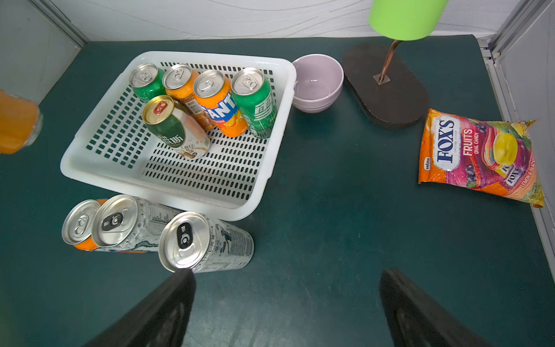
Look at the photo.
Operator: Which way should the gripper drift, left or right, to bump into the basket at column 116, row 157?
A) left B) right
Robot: A) left
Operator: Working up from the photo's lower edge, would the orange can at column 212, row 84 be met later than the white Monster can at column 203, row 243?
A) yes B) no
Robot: A) yes
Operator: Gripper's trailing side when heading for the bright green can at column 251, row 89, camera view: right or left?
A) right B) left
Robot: A) right
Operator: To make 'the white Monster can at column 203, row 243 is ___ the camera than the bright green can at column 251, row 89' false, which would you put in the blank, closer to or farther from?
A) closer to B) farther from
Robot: B) farther from
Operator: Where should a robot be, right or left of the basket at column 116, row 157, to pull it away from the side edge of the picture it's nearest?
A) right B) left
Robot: A) right
